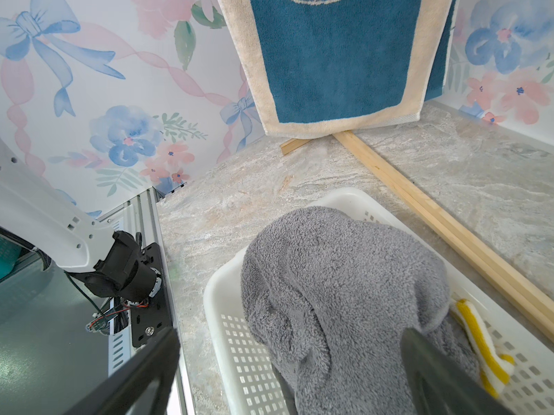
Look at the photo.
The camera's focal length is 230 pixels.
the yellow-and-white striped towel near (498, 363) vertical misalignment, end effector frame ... Down by 4.3 inches
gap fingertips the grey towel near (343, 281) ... 4.5 inches
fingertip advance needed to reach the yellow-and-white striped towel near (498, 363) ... 2.3 inches
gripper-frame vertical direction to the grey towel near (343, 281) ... Down
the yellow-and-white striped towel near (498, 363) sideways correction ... Right by 6.8 inches
